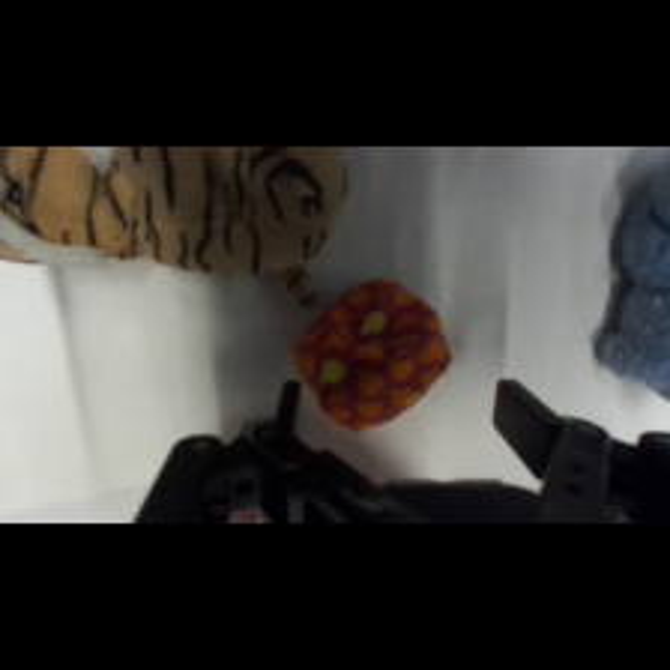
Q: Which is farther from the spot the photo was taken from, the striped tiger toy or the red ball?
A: the red ball
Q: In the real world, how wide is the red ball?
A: 2.6in
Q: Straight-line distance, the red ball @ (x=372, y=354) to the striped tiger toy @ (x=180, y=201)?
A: 3.5in
